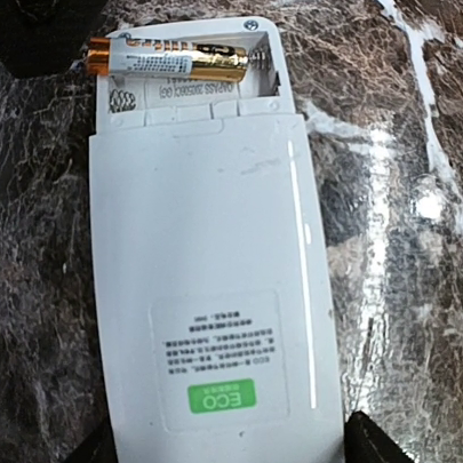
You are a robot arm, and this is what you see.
How far do I need to slide sideways to line up with the battery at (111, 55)?
[A] 3.1 cm left
[B] 3.1 cm right
A
How much farther forward along the tool axis is the battery than the fingertips?
[A] 13.9 cm
[B] 7.0 cm
[C] 3.6 cm
C
Work out how far the gripper fingertips are from the green sticker.
[A] 4.0 cm
[B] 8.0 cm
[C] 1.0 cm
[D] 2.0 cm
D
